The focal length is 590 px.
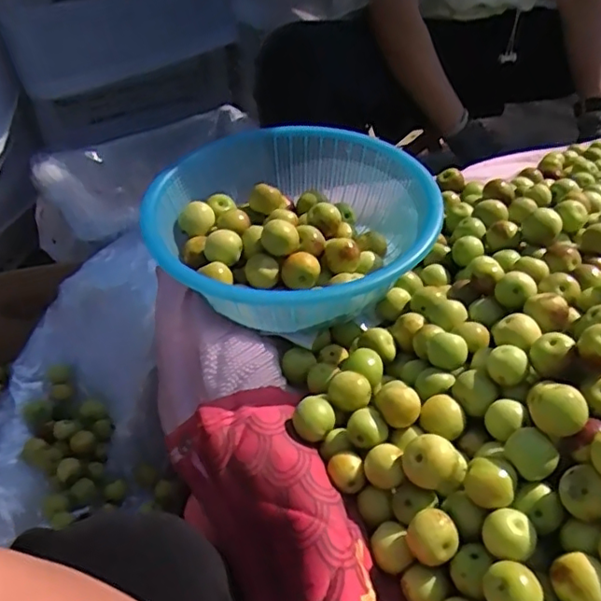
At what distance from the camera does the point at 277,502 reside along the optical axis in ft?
1.368

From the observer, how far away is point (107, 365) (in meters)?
0.888

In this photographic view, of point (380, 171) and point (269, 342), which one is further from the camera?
point (380, 171)

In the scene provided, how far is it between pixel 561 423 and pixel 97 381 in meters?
0.706

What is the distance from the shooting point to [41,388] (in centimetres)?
90.4

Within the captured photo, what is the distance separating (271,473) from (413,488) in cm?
10.2

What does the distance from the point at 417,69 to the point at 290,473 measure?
70.8 centimetres

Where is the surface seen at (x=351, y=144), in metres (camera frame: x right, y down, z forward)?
(0.055, -0.169, 0.634)

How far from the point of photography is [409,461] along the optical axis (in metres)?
0.407

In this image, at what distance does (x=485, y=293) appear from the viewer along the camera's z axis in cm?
52.3

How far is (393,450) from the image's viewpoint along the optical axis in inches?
16.78

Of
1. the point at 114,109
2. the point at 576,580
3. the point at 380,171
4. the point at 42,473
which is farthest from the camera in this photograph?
the point at 114,109

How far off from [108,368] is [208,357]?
0.412 m

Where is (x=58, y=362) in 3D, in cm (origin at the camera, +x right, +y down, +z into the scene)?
(-38.0, 9.7, 92.2)

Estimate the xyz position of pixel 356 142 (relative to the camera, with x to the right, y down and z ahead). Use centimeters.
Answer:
(6.1, -17.0, 63.0)

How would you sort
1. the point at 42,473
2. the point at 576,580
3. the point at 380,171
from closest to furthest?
1. the point at 576,580
2. the point at 380,171
3. the point at 42,473

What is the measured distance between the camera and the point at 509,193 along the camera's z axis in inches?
26.15

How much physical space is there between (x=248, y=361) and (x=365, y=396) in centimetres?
11.5

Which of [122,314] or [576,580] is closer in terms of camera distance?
[576,580]

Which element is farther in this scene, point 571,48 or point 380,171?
point 571,48

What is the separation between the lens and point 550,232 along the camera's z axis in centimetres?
57.7

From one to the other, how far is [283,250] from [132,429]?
42.2 centimetres

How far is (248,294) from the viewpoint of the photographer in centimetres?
45.9
